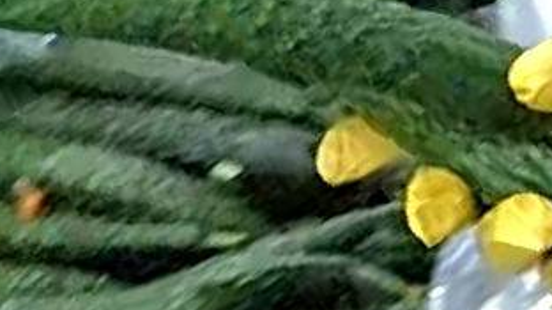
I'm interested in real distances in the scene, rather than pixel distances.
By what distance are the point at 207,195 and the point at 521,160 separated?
22.1cm

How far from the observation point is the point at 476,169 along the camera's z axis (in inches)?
15.20

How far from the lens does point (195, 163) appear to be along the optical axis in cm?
58.2

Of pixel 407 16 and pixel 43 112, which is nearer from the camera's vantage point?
pixel 407 16

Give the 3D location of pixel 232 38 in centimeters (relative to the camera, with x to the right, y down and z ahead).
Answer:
(-1.4, -3.8, 37.5)

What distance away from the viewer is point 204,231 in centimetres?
54.7

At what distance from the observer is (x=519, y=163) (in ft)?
1.241

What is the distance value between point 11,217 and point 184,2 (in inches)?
9.50

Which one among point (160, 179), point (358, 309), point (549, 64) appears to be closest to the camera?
point (549, 64)

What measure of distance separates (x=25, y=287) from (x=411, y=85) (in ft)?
0.896

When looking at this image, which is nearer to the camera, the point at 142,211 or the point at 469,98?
the point at 469,98

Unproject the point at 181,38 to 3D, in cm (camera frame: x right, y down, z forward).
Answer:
(-3.1, -3.9, 37.8)

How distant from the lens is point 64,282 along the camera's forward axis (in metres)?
0.567

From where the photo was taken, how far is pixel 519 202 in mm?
366

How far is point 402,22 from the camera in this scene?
37.2 centimetres

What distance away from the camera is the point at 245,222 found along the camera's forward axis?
1.802 feet

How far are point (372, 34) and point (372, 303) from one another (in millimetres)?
175

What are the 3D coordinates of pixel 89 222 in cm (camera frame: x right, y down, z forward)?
(-9.4, 3.4, 57.0)

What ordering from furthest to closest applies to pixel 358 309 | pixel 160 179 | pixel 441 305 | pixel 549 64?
pixel 160 179, pixel 358 309, pixel 441 305, pixel 549 64

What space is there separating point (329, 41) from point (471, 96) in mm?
49

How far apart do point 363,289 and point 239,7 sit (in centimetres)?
18.4

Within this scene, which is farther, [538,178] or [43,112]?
[43,112]

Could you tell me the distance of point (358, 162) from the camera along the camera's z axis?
42.3 cm
